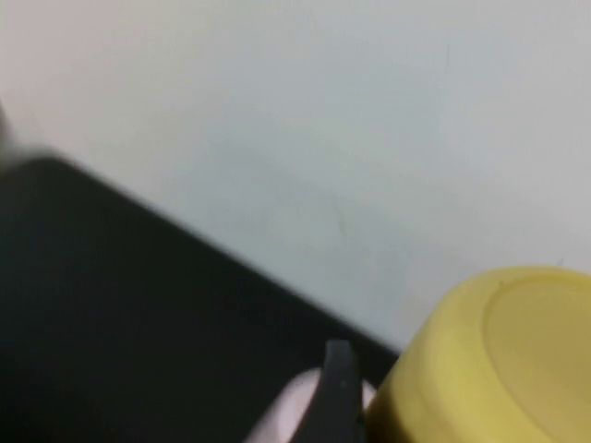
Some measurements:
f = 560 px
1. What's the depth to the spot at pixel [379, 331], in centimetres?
46.9 cm.
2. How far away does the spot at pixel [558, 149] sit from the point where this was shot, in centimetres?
30.3 cm.
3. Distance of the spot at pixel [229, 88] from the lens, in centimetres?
41.5 cm.
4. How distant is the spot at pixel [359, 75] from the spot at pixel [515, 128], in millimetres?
97 mm.
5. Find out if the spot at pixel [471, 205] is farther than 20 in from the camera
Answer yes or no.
No.
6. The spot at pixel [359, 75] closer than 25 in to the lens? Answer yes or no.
Yes.
